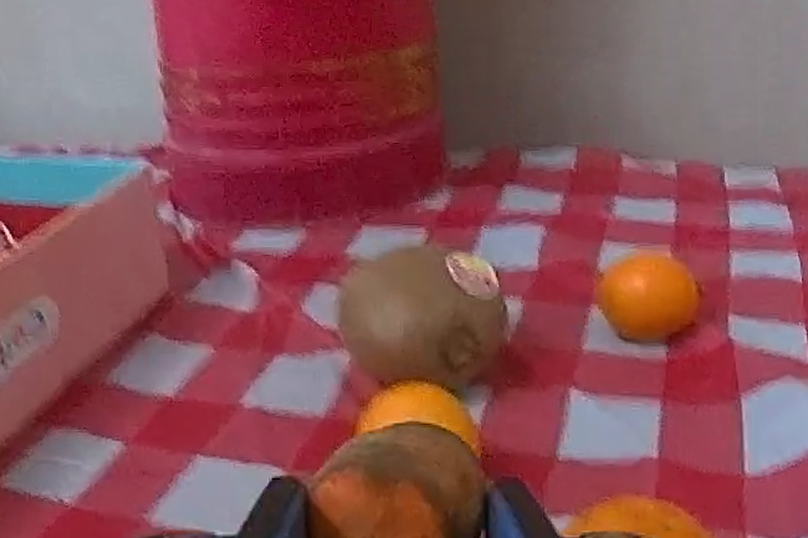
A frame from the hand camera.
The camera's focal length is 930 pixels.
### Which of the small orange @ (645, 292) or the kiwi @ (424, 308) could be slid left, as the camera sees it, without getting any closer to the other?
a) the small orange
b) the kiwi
b) the kiwi

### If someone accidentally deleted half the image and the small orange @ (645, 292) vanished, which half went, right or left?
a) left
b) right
b) right

